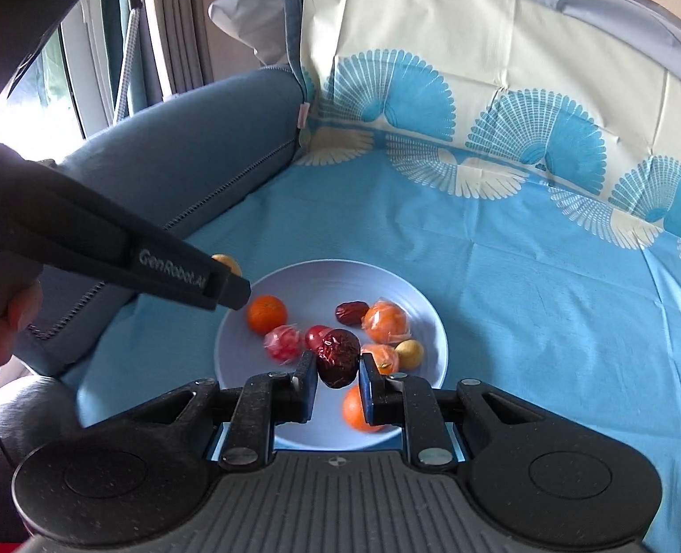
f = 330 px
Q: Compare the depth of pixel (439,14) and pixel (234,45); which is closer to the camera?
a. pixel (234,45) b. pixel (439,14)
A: b.
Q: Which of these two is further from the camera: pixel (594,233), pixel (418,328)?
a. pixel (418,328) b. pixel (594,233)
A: b.
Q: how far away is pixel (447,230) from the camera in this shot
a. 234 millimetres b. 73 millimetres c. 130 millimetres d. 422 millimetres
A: d.
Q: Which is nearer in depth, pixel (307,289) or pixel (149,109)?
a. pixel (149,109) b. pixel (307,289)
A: b.
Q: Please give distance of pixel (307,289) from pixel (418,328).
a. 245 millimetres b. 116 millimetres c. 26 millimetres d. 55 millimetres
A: b.
